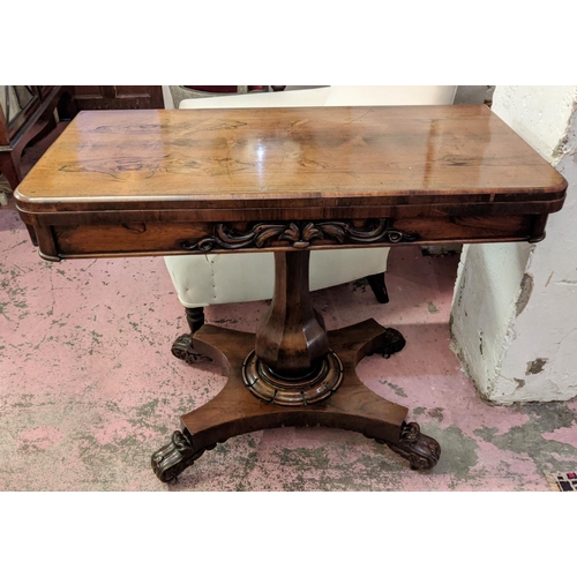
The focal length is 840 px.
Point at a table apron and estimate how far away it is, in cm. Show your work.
Location: (275, 235)
Opposite edges: (39, 242), (541, 229)
Apparent span = √((541 - 39)² + (242 - 229)²) = 502 px
Real span ≈ 85.0 cm
Depth = focal length · real span / apparent span = 840 · 85.0 / 502 = 142.2 cm
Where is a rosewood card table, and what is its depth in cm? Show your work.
Location: (287, 217)
Opposite edges: (34, 235), (541, 231)
Apparent span = √((541 - 34)² + (235 - 231)²) = 507 px
Real span ≈ 88.9 cm
Depth = focal length · real span / apparent span = 840 · 88.9 / 507 = 147.3 cm
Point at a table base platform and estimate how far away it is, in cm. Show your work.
Location: (271, 414)
Opposite edges: (181, 417), (405, 407)
Apparent span = √((405 - 181)² + (417 - 407)²) = 224 px
Real span ≈ 46.6 cm
Depth = focal length · real span / apparent span = 840 · 46.6 / 224 = 174.8 cm
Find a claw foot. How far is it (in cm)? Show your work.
Location: (417, 448)
Opposite edges: (401, 434), (435, 464)
Apparent span = √((435 - 401)² + (464 - 434)²) = 45 px
Real span ≈ 9.4 cm
Depth = focal length · real span / apparent span = 840 · 9.4 / 45 = 175.5 cm
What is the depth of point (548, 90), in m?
1.560
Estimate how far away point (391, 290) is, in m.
2.276
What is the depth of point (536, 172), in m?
1.447
